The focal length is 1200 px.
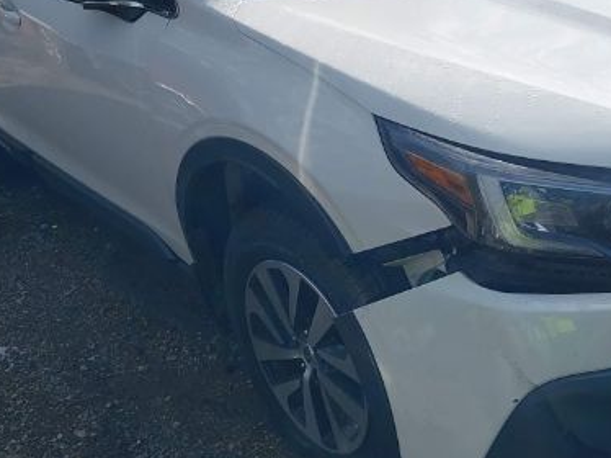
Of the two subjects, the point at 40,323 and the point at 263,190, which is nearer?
the point at 263,190

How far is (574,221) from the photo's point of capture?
2.42 meters

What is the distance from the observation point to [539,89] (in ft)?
8.44

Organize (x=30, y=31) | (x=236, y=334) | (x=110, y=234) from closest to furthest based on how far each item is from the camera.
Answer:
(x=236, y=334) < (x=30, y=31) < (x=110, y=234)

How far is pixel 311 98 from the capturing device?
9.24 feet

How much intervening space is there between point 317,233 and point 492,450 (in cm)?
66

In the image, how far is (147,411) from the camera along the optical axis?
3.74m

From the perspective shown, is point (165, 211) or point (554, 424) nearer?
point (554, 424)

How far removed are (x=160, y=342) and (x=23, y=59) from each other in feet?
3.58

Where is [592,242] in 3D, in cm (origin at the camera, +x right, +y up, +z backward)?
(58, -3, -240)

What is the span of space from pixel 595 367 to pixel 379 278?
54cm

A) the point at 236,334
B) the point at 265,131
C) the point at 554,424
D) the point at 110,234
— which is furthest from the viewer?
the point at 110,234

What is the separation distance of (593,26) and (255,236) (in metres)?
0.99

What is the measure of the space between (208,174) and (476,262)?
1.06m

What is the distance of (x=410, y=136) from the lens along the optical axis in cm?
257

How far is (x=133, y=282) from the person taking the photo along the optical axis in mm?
4574

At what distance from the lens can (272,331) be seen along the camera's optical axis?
3241 millimetres

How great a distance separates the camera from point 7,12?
14.0ft

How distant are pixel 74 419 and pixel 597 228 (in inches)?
76.8

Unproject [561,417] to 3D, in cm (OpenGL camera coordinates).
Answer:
(51, -37, -238)

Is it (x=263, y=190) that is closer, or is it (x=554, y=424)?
(x=554, y=424)

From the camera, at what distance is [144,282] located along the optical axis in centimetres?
456

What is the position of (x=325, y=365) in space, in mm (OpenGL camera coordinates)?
(53, -338, -3048)
